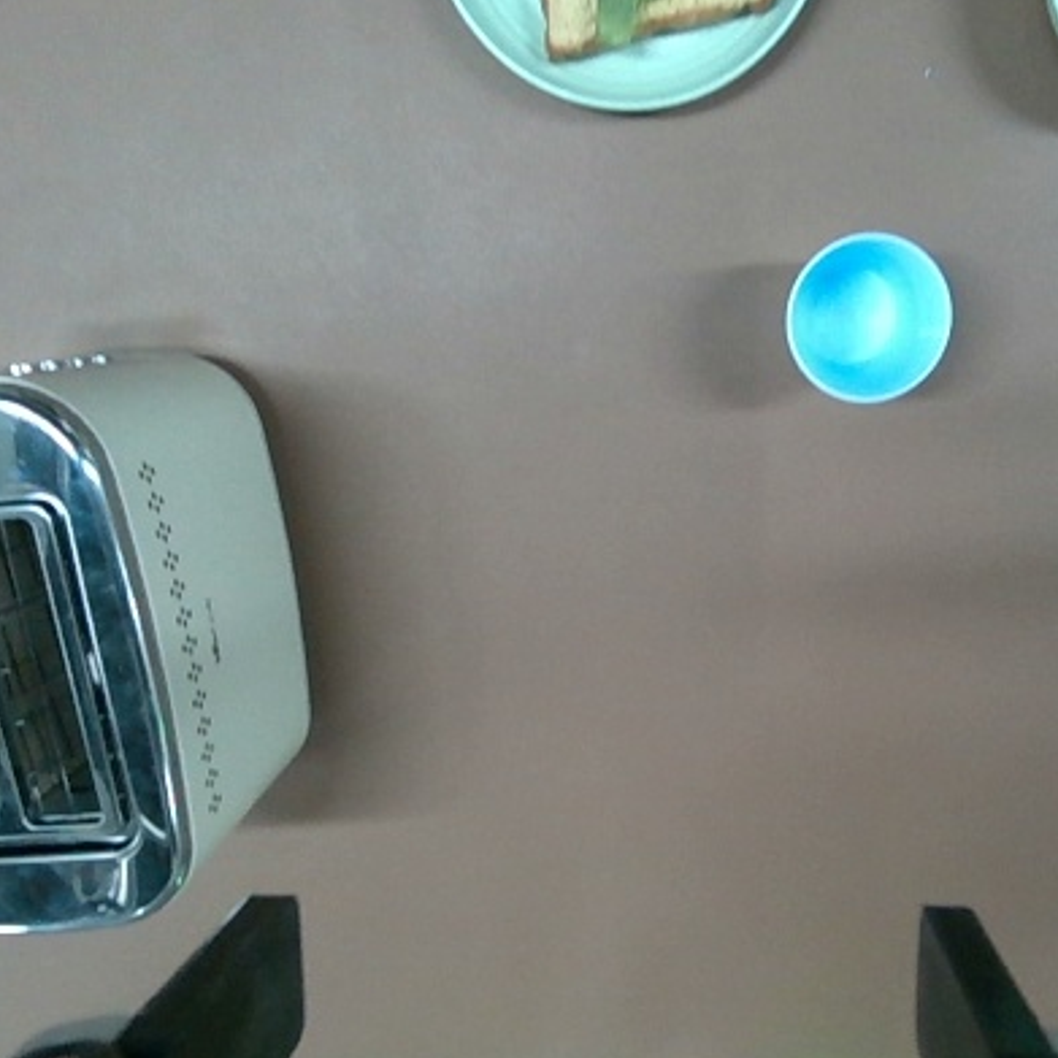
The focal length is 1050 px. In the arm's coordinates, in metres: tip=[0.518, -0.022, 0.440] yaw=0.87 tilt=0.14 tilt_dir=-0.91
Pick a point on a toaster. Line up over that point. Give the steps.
Toaster: at (82, 507)
Spot straight below the gripper: (679, 503)
Gap right in the image ≈ -0.238 m
Gap up in the image ≈ 0.032 m
Image right, in the arm's axes = (cos(yaw), sin(yaw)) = (cos(0.87), sin(0.87)) = (0.645, 0.764)
Image up, in the arm's axes = (-sin(yaw), cos(yaw)) = (-0.764, 0.645)
Move = gap right · image right + gap up · image up = -0.238 · (0.645, 0.764) + 0.032 · (-0.764, 0.645) = (-0.178, -0.161) m
Target = tip + move = (0.518, -0.022) + (-0.178, -0.161) = (0.340, -0.183) m
Distance to move = √((-0.178)² + (-0.161)²) = 0.240 m
Lined up to begin with (within 0.02 m)? 0.240 ≥ 0.02, so no
